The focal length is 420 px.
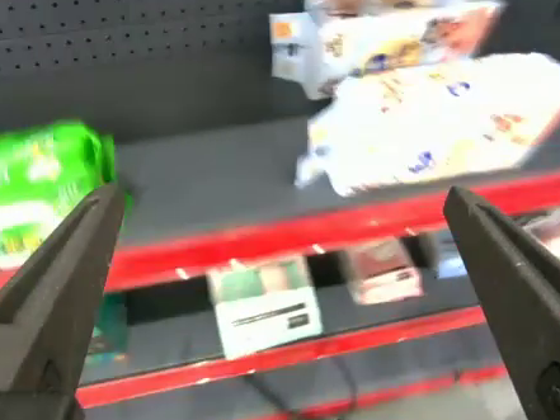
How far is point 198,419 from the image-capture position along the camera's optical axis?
3.228ft

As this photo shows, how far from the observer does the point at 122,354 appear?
2.291 ft

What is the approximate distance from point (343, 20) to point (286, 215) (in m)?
0.210

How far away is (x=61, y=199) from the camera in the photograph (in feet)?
1.046

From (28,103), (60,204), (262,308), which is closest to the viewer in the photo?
(60,204)

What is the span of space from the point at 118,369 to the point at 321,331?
0.357 meters

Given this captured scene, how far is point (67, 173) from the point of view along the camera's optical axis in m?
0.310

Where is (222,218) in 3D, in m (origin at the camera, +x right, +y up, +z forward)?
(-0.057, -0.009, 0.406)

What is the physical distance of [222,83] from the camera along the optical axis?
539 millimetres

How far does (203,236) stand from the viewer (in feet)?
1.300

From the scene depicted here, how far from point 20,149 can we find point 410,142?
323 mm

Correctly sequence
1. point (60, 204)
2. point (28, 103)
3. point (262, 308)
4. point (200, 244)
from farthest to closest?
1. point (262, 308)
2. point (28, 103)
3. point (200, 244)
4. point (60, 204)

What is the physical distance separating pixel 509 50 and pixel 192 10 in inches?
16.85

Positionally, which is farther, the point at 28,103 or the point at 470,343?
the point at 470,343

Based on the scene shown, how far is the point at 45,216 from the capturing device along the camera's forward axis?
0.324 metres

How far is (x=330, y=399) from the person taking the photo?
1036 mm

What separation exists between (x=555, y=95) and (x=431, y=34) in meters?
0.160

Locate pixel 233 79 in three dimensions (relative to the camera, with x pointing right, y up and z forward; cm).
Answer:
(-6.3, 17.0, 54.5)

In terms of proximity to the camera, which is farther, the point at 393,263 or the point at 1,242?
the point at 393,263

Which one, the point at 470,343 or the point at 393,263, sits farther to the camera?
the point at 470,343

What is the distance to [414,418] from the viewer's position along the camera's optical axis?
1156mm

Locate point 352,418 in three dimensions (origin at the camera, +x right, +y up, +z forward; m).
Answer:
(0.191, -0.558, 1.122)

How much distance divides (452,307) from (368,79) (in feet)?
1.868
